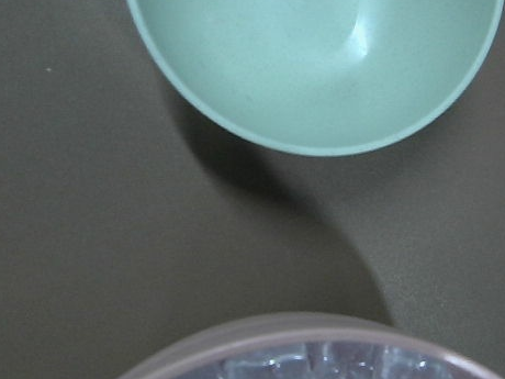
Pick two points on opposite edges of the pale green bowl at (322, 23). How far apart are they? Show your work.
Actual size ≈ 12.6 cm
Edges: (137, 25), (496, 25)
Apparent size = 496 − 137 = 359 px
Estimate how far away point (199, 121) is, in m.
0.224
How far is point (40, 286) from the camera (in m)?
0.214
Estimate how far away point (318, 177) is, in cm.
23.5
